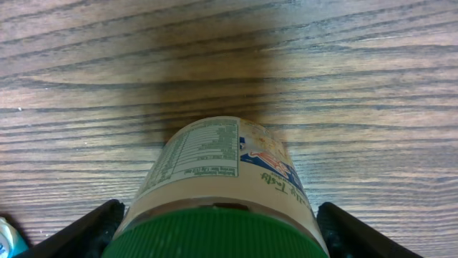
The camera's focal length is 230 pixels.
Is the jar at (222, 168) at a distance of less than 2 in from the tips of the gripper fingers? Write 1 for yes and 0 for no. 1
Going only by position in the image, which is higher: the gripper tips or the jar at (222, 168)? the jar at (222, 168)
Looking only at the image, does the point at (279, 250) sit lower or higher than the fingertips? lower
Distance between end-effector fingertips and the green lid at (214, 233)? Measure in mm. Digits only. 44
